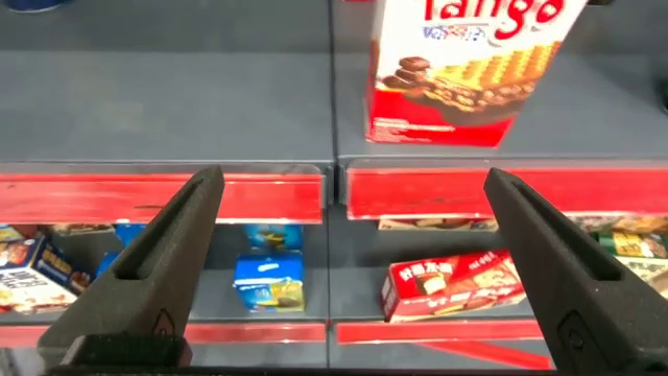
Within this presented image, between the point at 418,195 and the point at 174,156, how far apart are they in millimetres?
186

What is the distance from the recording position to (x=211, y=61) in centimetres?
32.8

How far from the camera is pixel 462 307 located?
0.56 metres

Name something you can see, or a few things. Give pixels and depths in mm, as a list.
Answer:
- wafer box [459,73]: 206 mm

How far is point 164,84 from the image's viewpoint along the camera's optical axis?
30.5 centimetres

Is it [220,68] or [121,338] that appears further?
[220,68]

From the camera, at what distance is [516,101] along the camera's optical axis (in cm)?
22.1

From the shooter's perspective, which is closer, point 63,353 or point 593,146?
point 63,353

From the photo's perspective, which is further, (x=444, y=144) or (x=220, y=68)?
(x=220, y=68)

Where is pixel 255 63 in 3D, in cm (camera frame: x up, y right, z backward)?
(12.1, -7.5, -32.9)

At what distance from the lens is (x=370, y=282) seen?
62.3 cm

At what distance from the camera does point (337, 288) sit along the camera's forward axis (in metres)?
0.61

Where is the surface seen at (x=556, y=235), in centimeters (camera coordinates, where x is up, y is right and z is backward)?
(-1.3, 6.1, -9.1)

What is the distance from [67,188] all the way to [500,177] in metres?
0.28

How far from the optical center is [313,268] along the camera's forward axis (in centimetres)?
63.6

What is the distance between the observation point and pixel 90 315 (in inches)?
2.63

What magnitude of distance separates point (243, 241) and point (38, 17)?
17.01 inches

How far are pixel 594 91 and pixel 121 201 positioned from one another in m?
0.41
